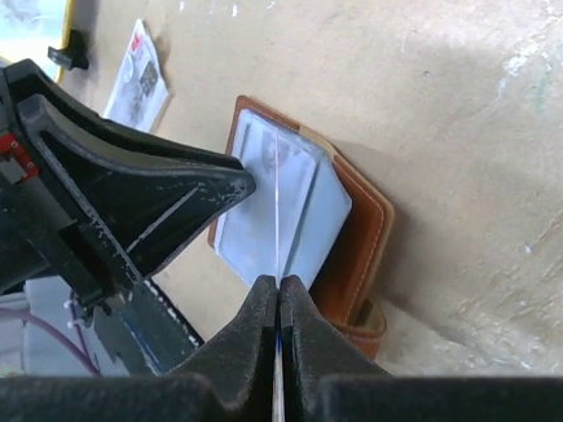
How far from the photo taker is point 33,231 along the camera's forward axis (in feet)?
0.654

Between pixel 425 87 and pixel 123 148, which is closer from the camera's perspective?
pixel 425 87

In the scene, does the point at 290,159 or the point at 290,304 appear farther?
the point at 290,159

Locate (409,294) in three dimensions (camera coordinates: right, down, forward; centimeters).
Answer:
(5.6, 3.7, 22.3)

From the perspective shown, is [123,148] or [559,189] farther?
[123,148]

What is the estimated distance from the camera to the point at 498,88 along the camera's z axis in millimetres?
184

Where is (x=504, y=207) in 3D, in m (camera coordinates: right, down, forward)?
(0.081, -0.001, 0.185)

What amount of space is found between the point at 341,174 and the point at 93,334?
44.4cm

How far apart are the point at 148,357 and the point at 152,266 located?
0.229 metres

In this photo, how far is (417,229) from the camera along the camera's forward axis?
21.7 cm

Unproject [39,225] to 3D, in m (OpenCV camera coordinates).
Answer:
(-0.095, 0.006, 0.200)

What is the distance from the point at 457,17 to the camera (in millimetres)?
196

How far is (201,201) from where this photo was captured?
0.860 ft

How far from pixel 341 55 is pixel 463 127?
3.03 inches

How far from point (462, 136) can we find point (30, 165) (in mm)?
165

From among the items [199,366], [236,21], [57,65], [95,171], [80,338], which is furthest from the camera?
[80,338]

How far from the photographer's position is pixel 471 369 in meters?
0.200

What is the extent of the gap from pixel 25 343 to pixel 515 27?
979mm

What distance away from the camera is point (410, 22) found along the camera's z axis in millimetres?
212

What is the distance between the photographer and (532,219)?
0.581 feet

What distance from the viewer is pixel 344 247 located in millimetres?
240

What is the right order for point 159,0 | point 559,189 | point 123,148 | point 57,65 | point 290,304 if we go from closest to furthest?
point 290,304 < point 559,189 < point 123,148 < point 159,0 < point 57,65

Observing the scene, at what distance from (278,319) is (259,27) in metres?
0.228
